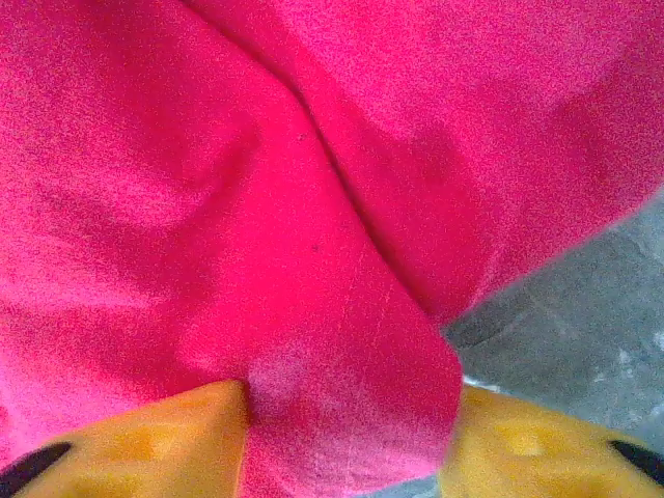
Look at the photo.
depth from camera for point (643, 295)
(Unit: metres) About 0.077 m.
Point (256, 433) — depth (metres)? Somewhere near 0.087 m.
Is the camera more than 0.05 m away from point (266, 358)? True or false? true
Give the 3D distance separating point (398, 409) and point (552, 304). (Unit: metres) Somewhere around 0.039 m.
